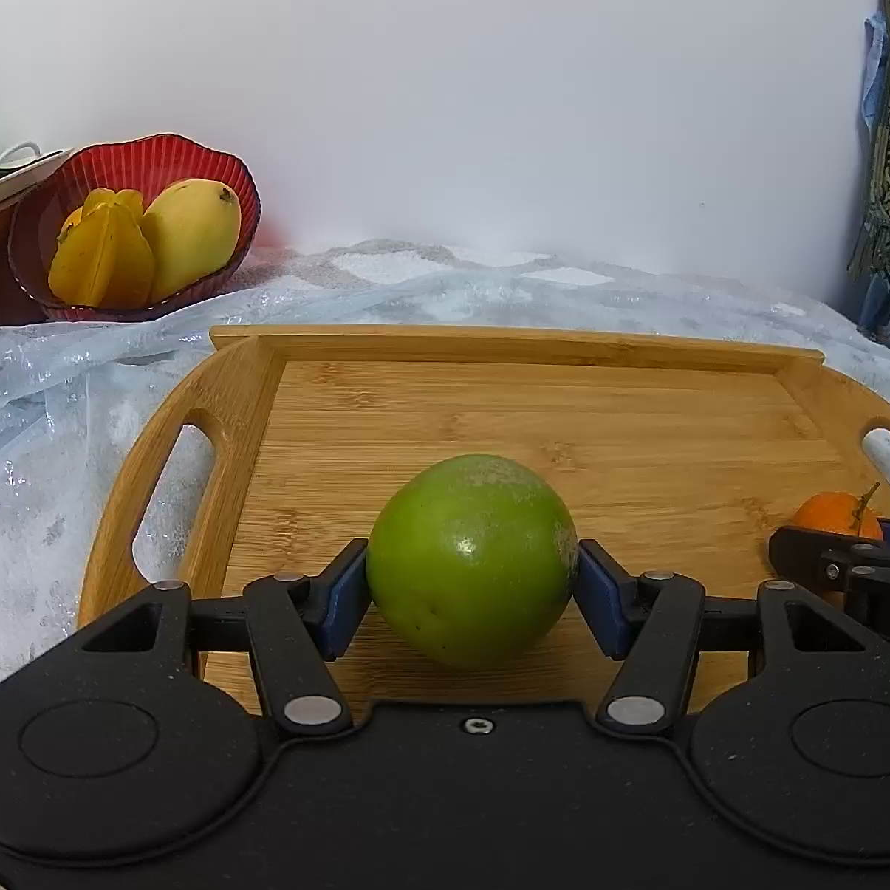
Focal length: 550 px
Compared with panning left, does panning the camera right carry less or more chance of the wooden tray located at x=679, y=450 blocking the middle of the view? Answer: More.
If you guide a person sharing the camera's view toward the red bowl located at x=149, y=163 by clock directions, with 12 straight ahead, is it closer to 9 o'clock or 3 o'clock? Answer: 9 o'clock.
